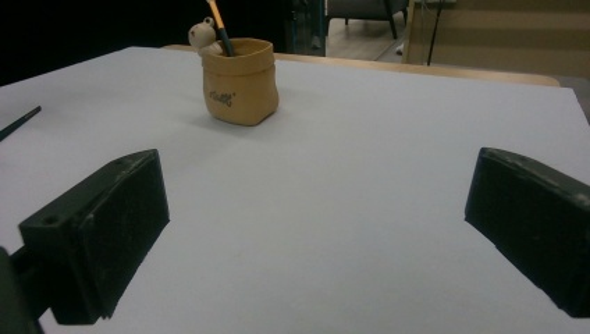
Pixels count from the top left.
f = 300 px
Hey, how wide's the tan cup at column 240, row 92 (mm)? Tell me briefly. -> The real width of the tan cup at column 240, row 92 is roughly 77 mm.
